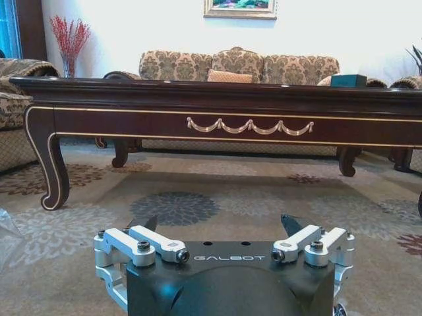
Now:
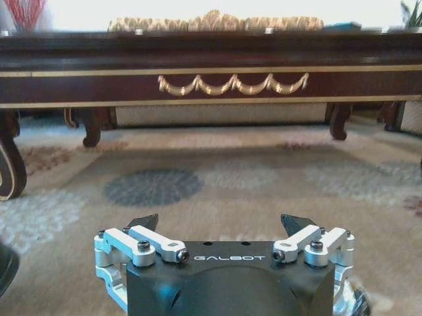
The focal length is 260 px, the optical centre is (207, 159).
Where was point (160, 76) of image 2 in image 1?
[188, 116]
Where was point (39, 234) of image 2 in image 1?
[81, 240]
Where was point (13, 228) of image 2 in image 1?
[60, 234]
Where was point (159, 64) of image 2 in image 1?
[187, 106]
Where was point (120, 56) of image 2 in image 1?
[158, 99]
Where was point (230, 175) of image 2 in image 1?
[242, 202]
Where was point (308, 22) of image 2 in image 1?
[324, 62]
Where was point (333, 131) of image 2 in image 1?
[342, 167]
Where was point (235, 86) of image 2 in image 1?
[251, 127]
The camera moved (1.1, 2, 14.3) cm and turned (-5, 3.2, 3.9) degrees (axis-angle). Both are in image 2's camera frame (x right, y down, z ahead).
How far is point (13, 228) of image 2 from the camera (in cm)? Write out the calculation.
In image 1: (60, 234)
Lens distortion: small
Without the rotation = (60, 234) rotated by (5, -3.2, -3.9) degrees = (49, 222)
Shift in x = 49 - 13 = 36 px
Pixels from centre = 49 - 207 = -158 px
Depth = (focal length * move right - pixels from centre * move ahead) / shift = (260 * 1.1 - (-158) * 14.3) / 36 = (286 - (-2259.4)) / 36 = 2545.4 / 36 = 70.7 cm
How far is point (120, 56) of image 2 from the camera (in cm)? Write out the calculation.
In image 1: (158, 99)
Lens distortion: small
Without the rotation = (158, 99) rotated by (5, -3.2, -3.9) degrees = (136, 78)
Shift in y = 78 - 56 = 22 px
Pixels from centre = 78 - 159 = -81 px
Depth = (focal length * move down - pixels from centre * move ahead) / shift = (260 * 2 - (-81) * 14.3) / 22 = (520 - (-1158.3)) / 22 = 1678.3 / 22 = 76.3 cm
